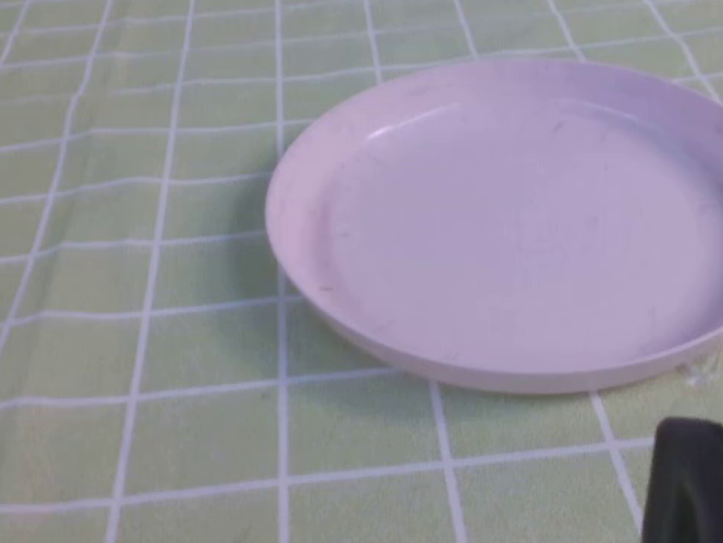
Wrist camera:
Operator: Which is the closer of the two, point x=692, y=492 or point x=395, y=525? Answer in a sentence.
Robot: Point x=692, y=492 and point x=395, y=525 differ in depth, and the closer of them is point x=692, y=492.
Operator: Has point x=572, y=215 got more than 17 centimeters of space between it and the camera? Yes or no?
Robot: yes
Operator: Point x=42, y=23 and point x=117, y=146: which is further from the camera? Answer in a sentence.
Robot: For point x=42, y=23 versus point x=117, y=146, the deeper object is point x=42, y=23.
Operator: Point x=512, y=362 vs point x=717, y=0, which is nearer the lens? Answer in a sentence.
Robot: Comparing point x=512, y=362 and point x=717, y=0, the smaller distance from the camera belongs to point x=512, y=362.
